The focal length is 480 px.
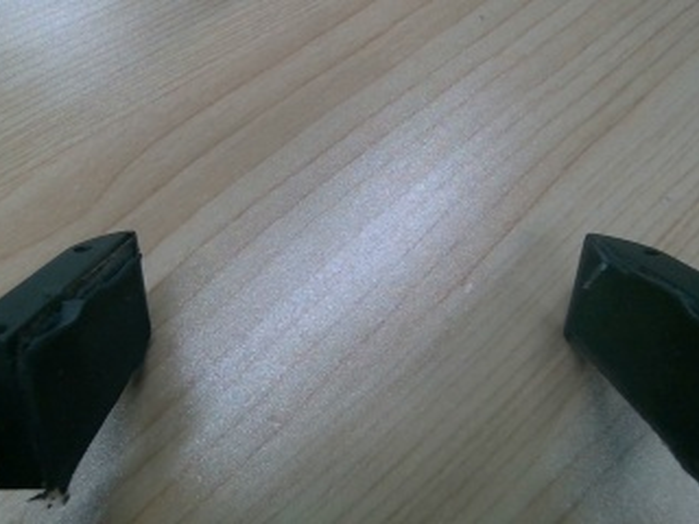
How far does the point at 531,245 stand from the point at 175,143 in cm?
9.1

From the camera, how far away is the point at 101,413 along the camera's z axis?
0.073 meters

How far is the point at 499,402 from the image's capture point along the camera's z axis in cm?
9.9

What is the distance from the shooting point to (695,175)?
0.411ft

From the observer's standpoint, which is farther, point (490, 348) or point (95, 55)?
point (95, 55)

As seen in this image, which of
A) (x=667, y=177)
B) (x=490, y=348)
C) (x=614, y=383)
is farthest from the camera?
(x=667, y=177)

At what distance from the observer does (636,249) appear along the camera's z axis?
85 millimetres

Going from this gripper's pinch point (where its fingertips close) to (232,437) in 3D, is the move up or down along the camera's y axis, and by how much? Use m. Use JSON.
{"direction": "down", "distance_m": 0.033}

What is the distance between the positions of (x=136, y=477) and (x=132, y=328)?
0.030 meters

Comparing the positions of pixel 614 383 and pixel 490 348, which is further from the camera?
pixel 490 348

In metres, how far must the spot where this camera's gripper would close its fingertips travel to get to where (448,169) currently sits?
0.034

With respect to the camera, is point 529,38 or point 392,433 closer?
point 392,433

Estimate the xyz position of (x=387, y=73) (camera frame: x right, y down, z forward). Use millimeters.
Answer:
(10, -53, 132)

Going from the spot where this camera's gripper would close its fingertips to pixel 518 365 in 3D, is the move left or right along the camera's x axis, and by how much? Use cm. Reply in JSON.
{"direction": "right", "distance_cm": 3.1}

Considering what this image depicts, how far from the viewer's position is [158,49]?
131mm

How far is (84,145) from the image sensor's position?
0.117m

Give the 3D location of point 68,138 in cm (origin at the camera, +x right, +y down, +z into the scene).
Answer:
(-7.2, -3.1, 11.7)

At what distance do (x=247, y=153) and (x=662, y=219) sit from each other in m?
0.104

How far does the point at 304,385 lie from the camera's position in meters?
0.098

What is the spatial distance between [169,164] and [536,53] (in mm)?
108

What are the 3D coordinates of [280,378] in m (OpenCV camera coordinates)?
(-0.014, 0.024, 0.098)

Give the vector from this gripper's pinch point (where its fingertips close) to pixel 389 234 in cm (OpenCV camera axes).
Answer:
(0.5, -0.8, 0.1)

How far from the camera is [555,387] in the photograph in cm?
10.1

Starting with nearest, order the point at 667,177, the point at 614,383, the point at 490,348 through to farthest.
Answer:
the point at 614,383, the point at 490,348, the point at 667,177

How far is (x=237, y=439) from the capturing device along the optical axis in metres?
0.093

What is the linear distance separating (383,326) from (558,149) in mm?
68
